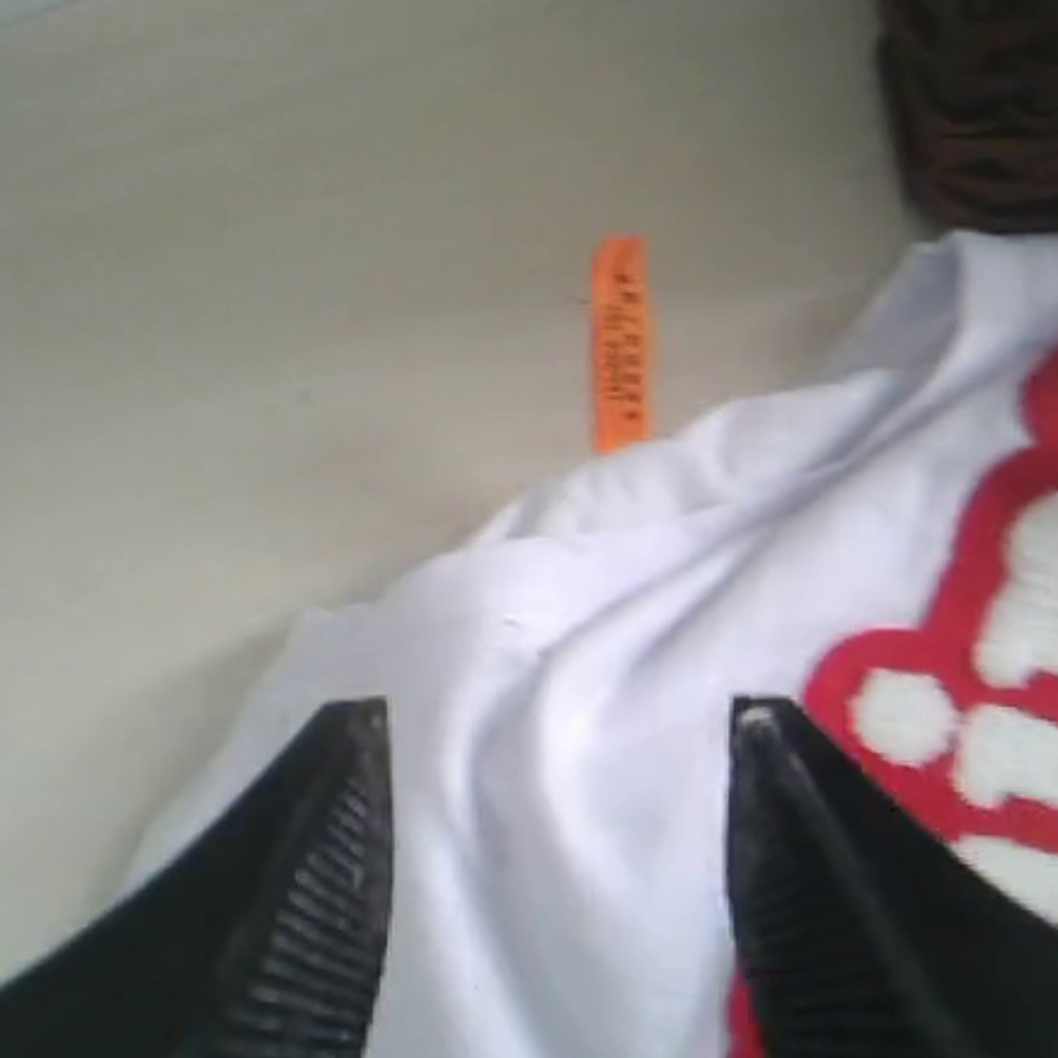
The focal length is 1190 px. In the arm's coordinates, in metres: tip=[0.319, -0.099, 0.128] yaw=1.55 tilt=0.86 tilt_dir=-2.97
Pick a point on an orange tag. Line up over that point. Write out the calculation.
Orange tag: pixel (625, 303)
Where the gripper would land: (710, 946)
Gap right in the image ≈ -0.015 m
Gap up in the image ≈ 0.170 m
Image right, in the arm's axes = (cos(yaw), sin(yaw)) = (cos(1.55), sin(1.55)) = (0.021, 1.000)
Image up, in the arm's axes = (-sin(yaw), cos(yaw)) = (-1.000, 0.021)
Move = gap right × image right + gap up × image up = -0.015 × (0.021, 1.000) + 0.170 × (-1.000, 0.021) = (-0.170, -0.011) m
Goal = tip + move = (0.319, -0.099) + (-0.170, -0.011) = (0.149, -0.110) m
Length of the move = √((-0.170)² + (-0.011)²) = 0.170 m
Lined up before the move (within 0.02 m)? 0.170 ≥ 0.02, so no
